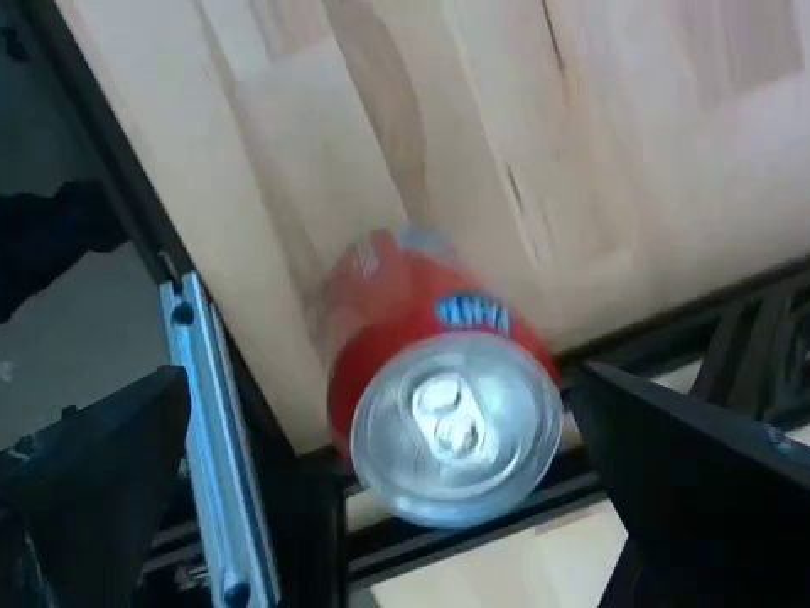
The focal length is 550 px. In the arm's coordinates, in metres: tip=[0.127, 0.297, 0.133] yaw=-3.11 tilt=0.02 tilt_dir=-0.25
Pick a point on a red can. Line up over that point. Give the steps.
Red can: at (439, 406)
Spot straight below the gripper: (385, 327)
Gap right in the picture: about 0.013 m
Gap up in the picture: about -0.016 m
Picture right, in the arm's axes = (cos(yaw), sin(yaw)) = (cos(-3.11), sin(-3.11)) = (-1.000, -0.032)
Picture up, in the arm's axes = (-sin(yaw), cos(yaw)) = (0.032, -1.000)
Move = gap right * picture right + gap up * picture up = 0.013 * (-1.000, -0.032) + (-0.016) * (0.032, -1.000) = (-0.014, 0.016) m
New position = tip + move = (0.127, 0.297) + (-0.014, 0.016) = (0.113, 0.313) m
Distance to move = sqrt((-0.014)^2 + 0.016^2) = 0.021 m
Lined up before the move (within 0.02 m)? 0.021 >= 0.02, so no
